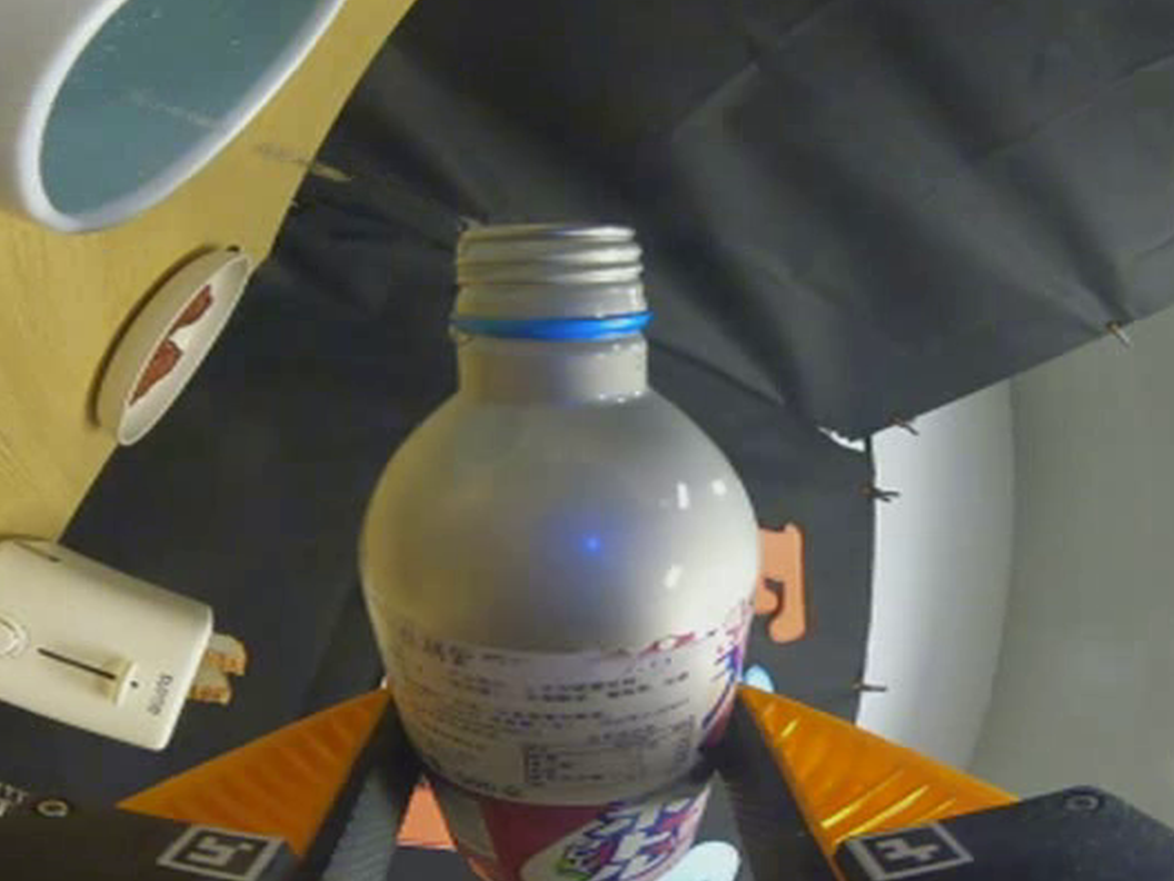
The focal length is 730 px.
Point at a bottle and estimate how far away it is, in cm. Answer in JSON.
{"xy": [563, 517], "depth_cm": 9.4}
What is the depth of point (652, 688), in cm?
10.0
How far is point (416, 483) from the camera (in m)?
0.10
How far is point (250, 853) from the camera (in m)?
0.07
